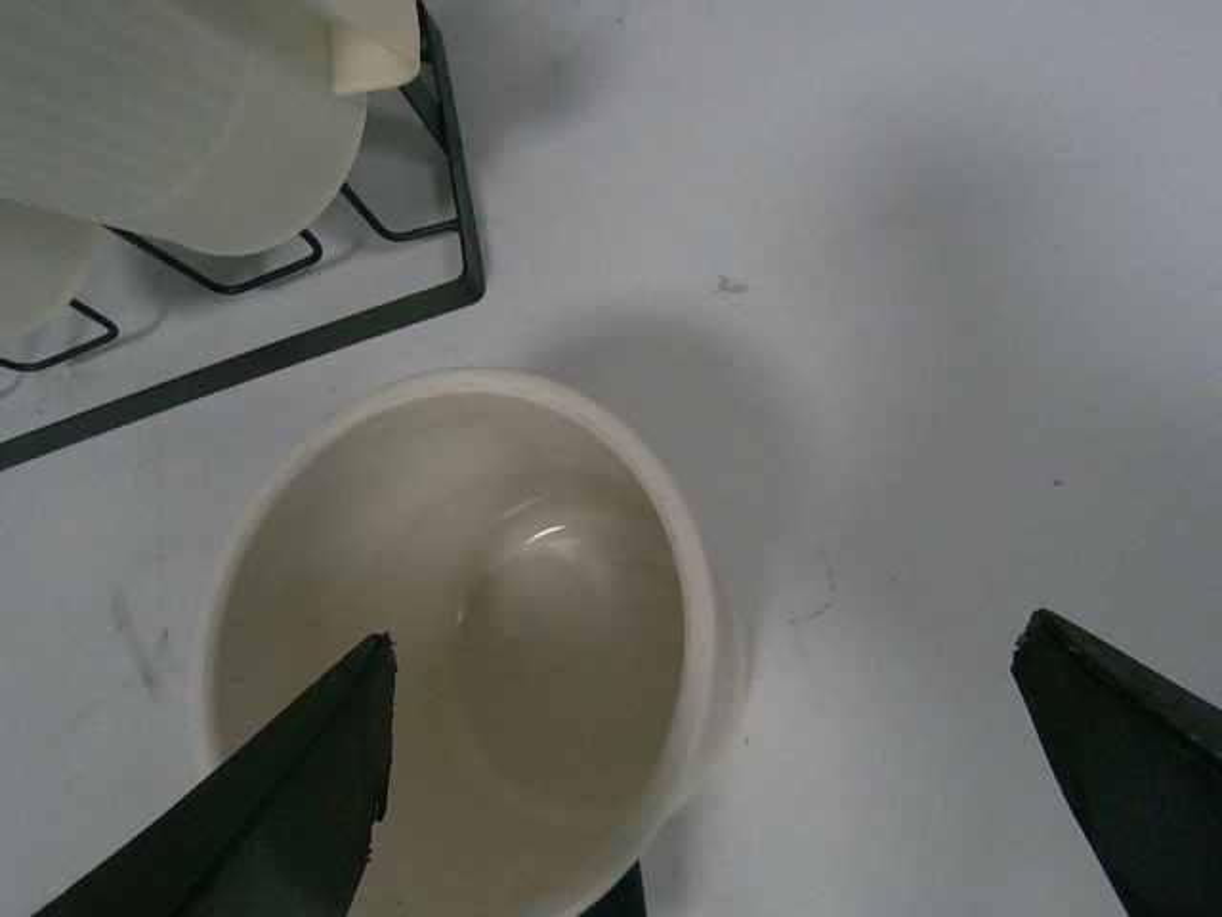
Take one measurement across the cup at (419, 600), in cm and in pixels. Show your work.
Real size ~ 9.3 cm
Endpoints: (281, 466), (654, 830)
Apparent size = sqrt((654 - 281)**2 + (830 - 466)**2) = 521 px
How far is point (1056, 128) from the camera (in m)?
0.215
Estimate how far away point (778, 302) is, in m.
0.221
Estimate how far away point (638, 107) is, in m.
0.255
